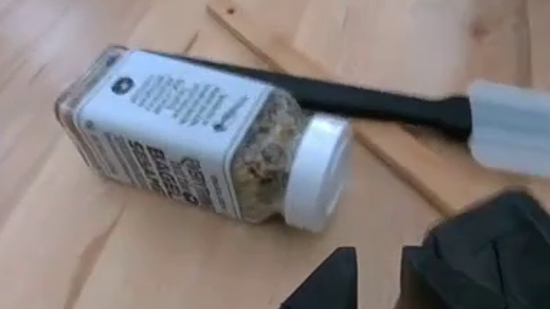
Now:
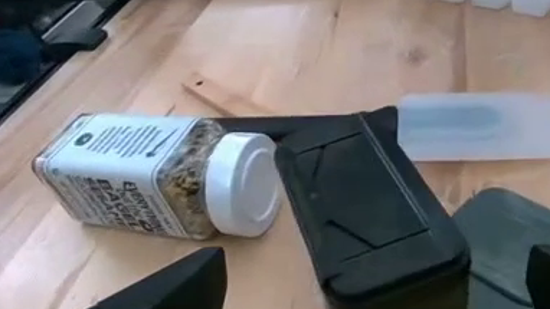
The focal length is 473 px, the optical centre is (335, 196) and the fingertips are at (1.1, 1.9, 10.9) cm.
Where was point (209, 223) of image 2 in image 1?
[274, 212]
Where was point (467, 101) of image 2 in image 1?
[541, 104]
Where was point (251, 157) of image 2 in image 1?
[339, 150]
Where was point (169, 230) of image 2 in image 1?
[219, 209]
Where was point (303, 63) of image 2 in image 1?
[350, 9]
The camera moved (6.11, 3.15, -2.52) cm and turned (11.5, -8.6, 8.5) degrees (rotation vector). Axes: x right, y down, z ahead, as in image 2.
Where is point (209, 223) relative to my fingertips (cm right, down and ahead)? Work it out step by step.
Match in image 1: (274, 212)
Lens distortion: small
Without the rotation = (274, 212) rotated by (-11.5, 8.6, -8.5) degrees = (355, 312)
Disparity in x = 355 - 209 = 146 px
Pixels from centre = 355 - 335 = 20 px
Depth = (focal length * move right - pixels from centre * move ahead) / disparity = (473 * 6.11 - 20 * (-2.52)) / 146 = (2890.03 - (-50.4)) / 146 = 2940.43 / 146 = 20.1 cm
Right of the camera = (x - centre x) * depth / focal length = (209 - 335) * 20.1 / 473 = -5.4 cm
Down from the camera = (y - centre y) * depth / focal length = (223 - 196) * 20.1 / 473 = 1.1 cm
Offset = (right, down, depth) - fingertips = (-5.4, 1.1, 20.1) - (1.1, 1.9, 10.9) = (-6.5, -0.8, 9.2) cm
Would closing now pinch that exact spot? no
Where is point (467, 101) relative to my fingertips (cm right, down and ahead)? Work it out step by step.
Match in image 1: (541, 104)
Lens distortion: small
Without the rotation = (541, 104) rotated by (-11.5, 8.6, -8.5) degrees = (615, 160)
Disparity in x = 615 - 467 = 148 px
Pixels from centre = 615 - 335 = 280 px
Depth = (focal length * move right - pixels from centre * move ahead) / disparity = (473 * 6.11 - 280 * (-2.52)) / 148 = (2890.03 - (-705.6)) / 148 = 3595.63 / 148 = 24.3 cm
Right of the camera = (x - centre x) * depth / focal length = (467 - 335) * 24.3 / 473 = 6.8 cm
Down from the camera = (y - centre y) * depth / focal length = (101 - 196) * 24.3 / 473 = -4.9 cm
Offset = (right, down, depth) - fingertips = (6.8, -4.9, 24.3) - (1.1, 1.9, 10.9) = (5.7, -6.8, 13.4) cm
Would closing now pinch that exact spot? no
